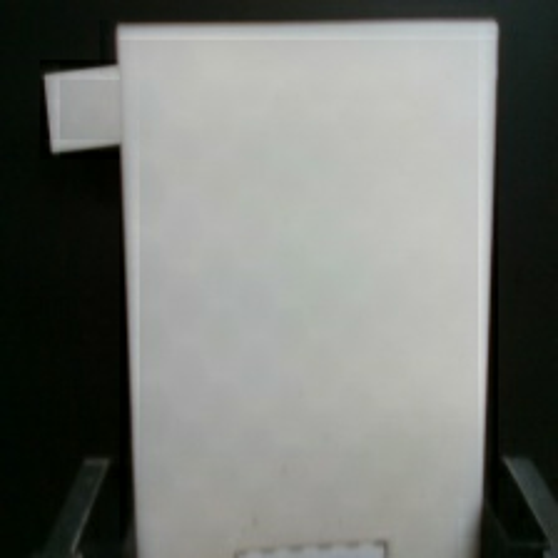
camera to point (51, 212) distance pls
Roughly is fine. 9 inches.
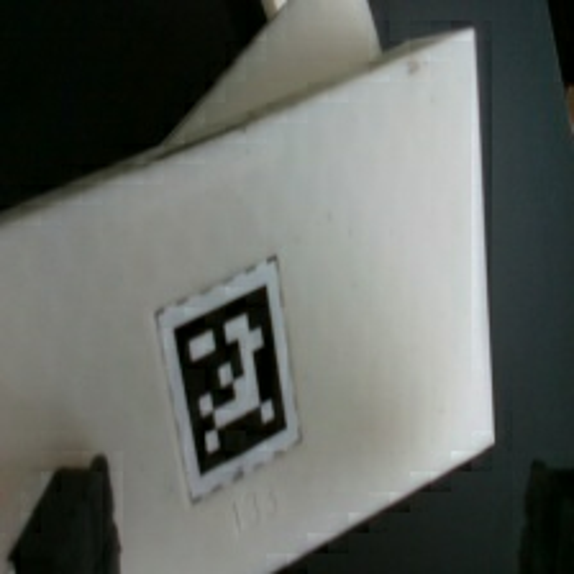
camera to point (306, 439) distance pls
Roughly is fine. 4 inches.
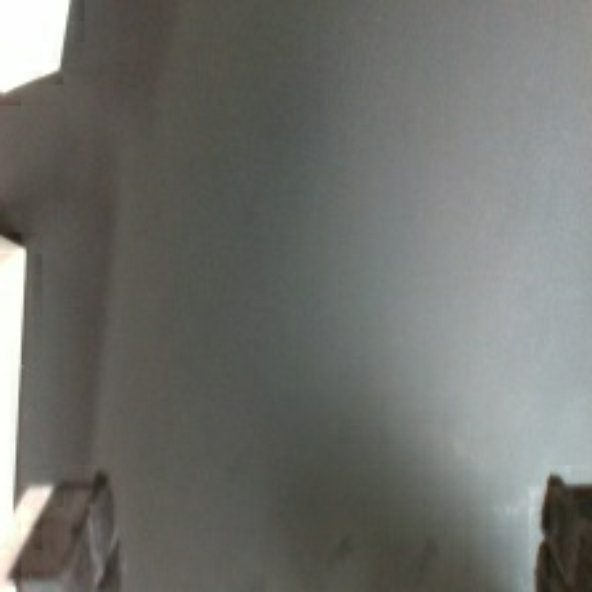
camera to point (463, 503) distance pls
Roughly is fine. 7 inches.
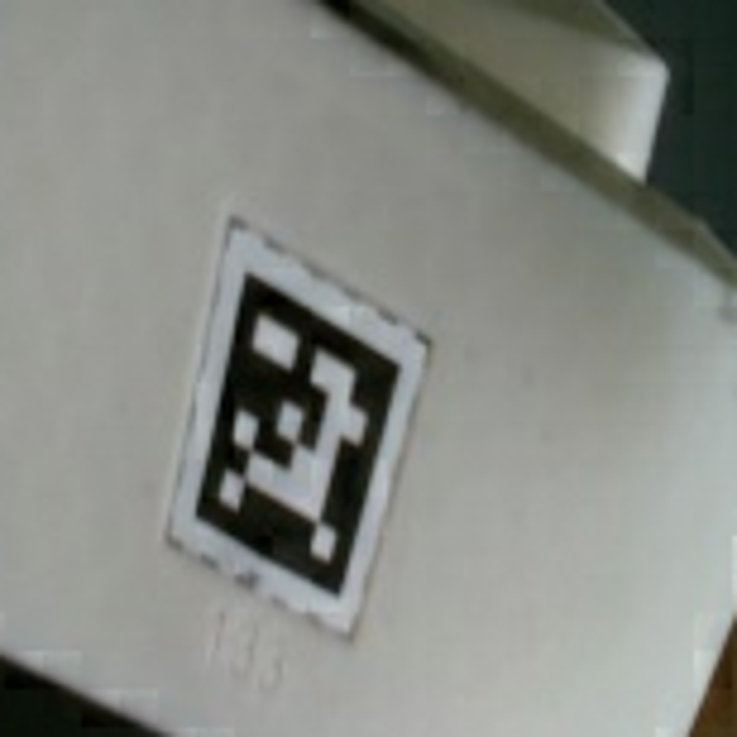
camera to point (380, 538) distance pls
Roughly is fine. 4 inches.
